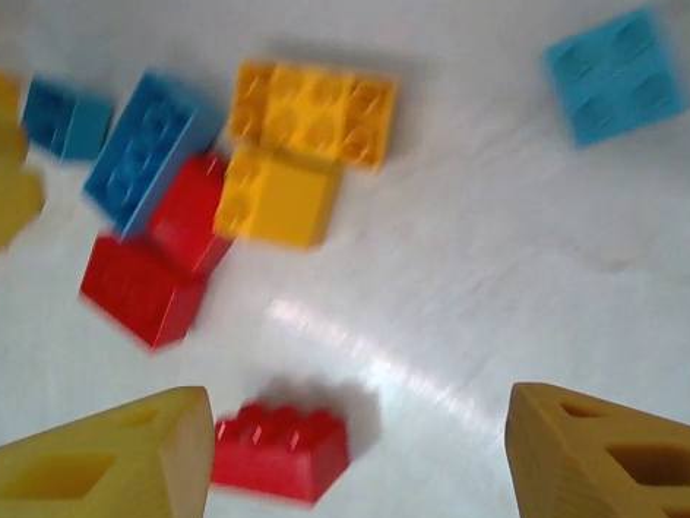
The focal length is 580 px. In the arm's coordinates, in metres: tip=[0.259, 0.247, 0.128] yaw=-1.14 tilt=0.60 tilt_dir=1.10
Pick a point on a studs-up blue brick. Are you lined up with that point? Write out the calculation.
Studs-up blue brick: at (616, 81)
Spot straight below the gripper: (487, 300)
Offset right in the image ≈ 0.041 m
Offset up in the image ≈ 0.068 m
Image right, in the arm's axes = (cos(yaw), sin(yaw)) = (cos(-1.14), sin(-1.14)) = (0.418, -0.909)
Image up, in the arm's axes = (-sin(yaw), cos(yaw)) = (0.909, 0.418)
Move = offset right × image right + offset up × image up = 0.041 × (0.418, -0.909) + 0.068 × (0.909, 0.418) = (0.079, -0.009) m
Target = tip + move = (0.259, 0.247) + (0.079, -0.009) = (0.338, 0.238) m
Length of the move = √(0.079² + (-0.009)²) = 0.080 m
Lined up (within 0.02 m)? 0.080 ≥ 0.02, so no
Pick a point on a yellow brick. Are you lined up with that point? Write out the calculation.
Yellow brick: at (278, 198)
Spot straight below the gripper: (487, 300)
Offset right in the image ≈ -0.069 m
Offset up in the image ≈ 0.036 m
Image right, in the arm's axes = (cos(yaw), sin(yaw)) = (cos(-1.14), sin(-1.14)) = (0.418, -0.909)
Image up, in the arm's axes = (-sin(yaw), cos(yaw)) = (0.909, 0.418)
Move = offset right × image right + offset up × image up = -0.069 × (0.418, -0.909) + 0.036 × (0.909, 0.418) = (0.004, 0.078) m
Target = tip + move = (0.259, 0.247) + (0.004, 0.078) = (0.263, 0.325) m
Length of the move = √(0.004² + 0.078²) = 0.078 m
Lined up (within 0.02 m)? 0.078 ≥ 0.02, so no
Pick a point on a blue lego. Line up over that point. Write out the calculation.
Blue lego: at (67, 119)
Spot straight below the gripper: (487, 300)
Offset right in the image ≈ -0.186 m
Offset up in the image ≈ 0.074 m
Image right, in the arm's axes = (cos(yaw), sin(yaw)) = (cos(-1.14), sin(-1.14)) = (0.418, -0.909)
Image up, in the arm's axes = (-sin(yaw), cos(yaw)) = (0.909, 0.418)
Move = offset right × image right + offset up × image up = -0.186 × (0.418, -0.909) + 0.074 × (0.909, 0.418) = (-0.010, 0.200) m
Target = tip + move = (0.259, 0.247) + (-0.010, 0.200) = (0.249, 0.447) m
Length of the move = √((-0.010)² + 0.200²) = 0.200 m
Lined up before moving (within 0.02 m)? 0.200 ≥ 0.02, so no
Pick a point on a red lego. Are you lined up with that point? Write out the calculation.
Red lego: at (285, 454)
Spot straight below the gripper: (487, 300)
Offset right in the image ≈ -0.065 m
Offset up in the image ≈ -0.054 m
Image right, in the arm's axes = (cos(yaw), sin(yaw)) = (cos(-1.14), sin(-1.14)) = (0.418, -0.909)
Image up, in the arm's axes = (-sin(yaw), cos(yaw)) = (0.909, 0.418)
Move = offset right × image right + offset up × image up = -0.065 × (0.418, -0.909) + (-0.054) × (0.909, 0.418) = (-0.076, 0.037) m
Target = tip + move = (0.259, 0.247) + (-0.076, 0.037) = (0.183, 0.284) m
Length of the move = √((-0.076)² + 0.037²) = 0.085 m
Lined up (within 0.02 m)? 0.085 ≥ 0.02, so no
